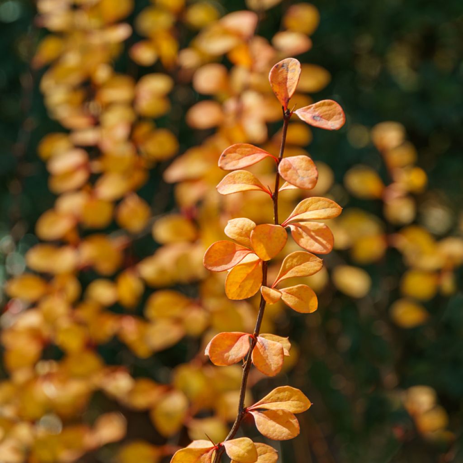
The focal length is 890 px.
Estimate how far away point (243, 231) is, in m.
0.333
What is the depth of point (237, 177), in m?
0.336
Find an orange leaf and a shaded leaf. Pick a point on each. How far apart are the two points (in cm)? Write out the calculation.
Orange leaf: pixel (313, 210), depth ≈ 33.0 cm
Shaded leaf: pixel (241, 156), depth ≈ 34.0 cm
Gap in the image plane ≈ 3.4 cm
Depth gap = 34.0 − 33.0 = 1.0 cm
Total distance = √(gap in the image plane² + depth gap²) = √(3.4² + 1.0²) = 3.5 cm
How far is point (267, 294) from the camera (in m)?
0.322
